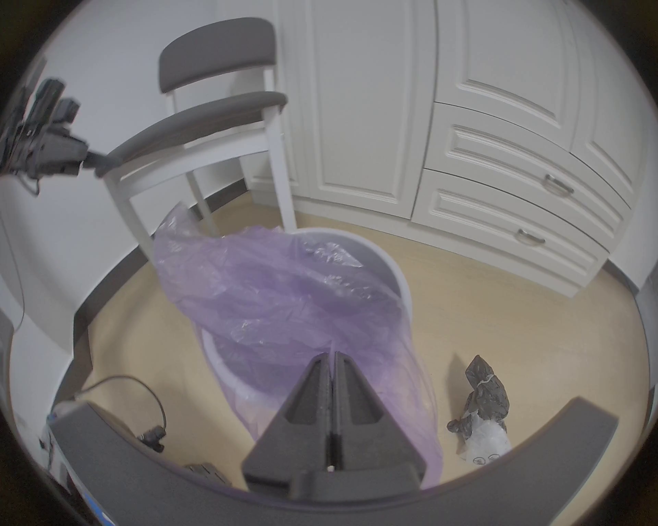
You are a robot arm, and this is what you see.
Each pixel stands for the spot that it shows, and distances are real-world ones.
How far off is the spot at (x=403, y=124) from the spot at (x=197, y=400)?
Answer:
About 32.6 inches
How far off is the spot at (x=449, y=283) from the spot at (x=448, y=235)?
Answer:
About 6.6 inches
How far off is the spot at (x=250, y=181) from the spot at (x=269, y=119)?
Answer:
About 26.4 inches
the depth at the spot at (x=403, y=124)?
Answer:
About 14.7 inches
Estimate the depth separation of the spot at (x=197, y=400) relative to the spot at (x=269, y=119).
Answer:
About 1.9 inches
